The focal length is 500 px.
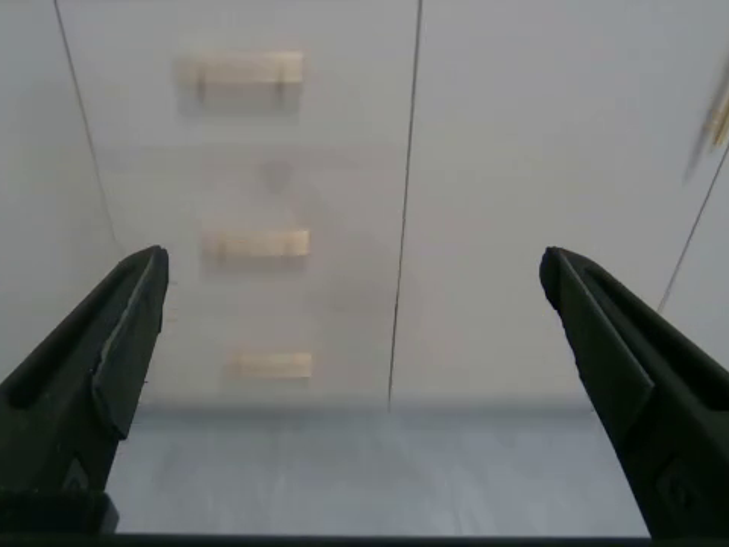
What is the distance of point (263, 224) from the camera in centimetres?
69.1

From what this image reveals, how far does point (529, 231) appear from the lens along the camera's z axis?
0.743 m

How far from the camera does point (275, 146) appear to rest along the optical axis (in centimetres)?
63.4

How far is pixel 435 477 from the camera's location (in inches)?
34.73

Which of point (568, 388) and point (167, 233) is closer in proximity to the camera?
point (167, 233)

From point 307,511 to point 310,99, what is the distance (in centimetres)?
65.0

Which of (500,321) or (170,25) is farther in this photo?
(500,321)

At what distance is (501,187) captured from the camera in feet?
2.288

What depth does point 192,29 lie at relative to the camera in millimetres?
550

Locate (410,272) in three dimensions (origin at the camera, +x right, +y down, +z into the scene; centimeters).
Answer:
(6.8, -0.1, 75.9)

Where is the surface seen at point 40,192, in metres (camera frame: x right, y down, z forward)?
(-0.446, -0.112, 0.644)

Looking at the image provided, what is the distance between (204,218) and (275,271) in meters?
0.131

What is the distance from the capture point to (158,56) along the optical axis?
0.562 meters

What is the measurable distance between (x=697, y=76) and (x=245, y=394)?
0.815m

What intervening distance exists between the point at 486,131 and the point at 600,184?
0.189 metres

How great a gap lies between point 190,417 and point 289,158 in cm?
58.7

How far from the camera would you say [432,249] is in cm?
74.1

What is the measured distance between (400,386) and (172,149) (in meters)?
0.553

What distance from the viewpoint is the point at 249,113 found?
608mm

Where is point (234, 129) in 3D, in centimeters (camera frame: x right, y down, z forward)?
(-16.5, -18.2, 61.6)

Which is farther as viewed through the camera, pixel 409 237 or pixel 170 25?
pixel 409 237
